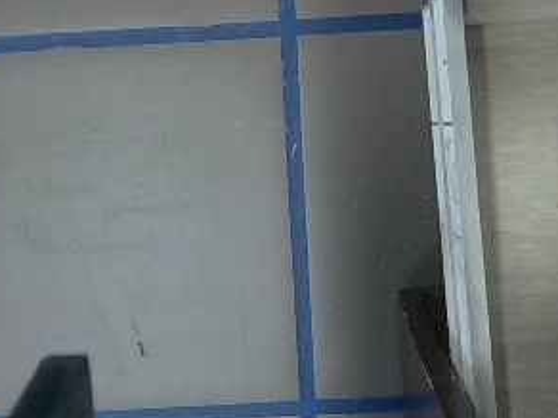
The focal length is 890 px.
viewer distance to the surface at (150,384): 56.9 cm
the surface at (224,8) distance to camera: 52.5 cm
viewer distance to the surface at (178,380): 56.8 cm
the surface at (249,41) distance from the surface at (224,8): 2.4 cm
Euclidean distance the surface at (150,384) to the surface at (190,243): 9.4 cm
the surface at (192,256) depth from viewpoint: 55.3 cm
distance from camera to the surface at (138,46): 53.1 cm
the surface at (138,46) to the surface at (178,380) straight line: 20.9 cm
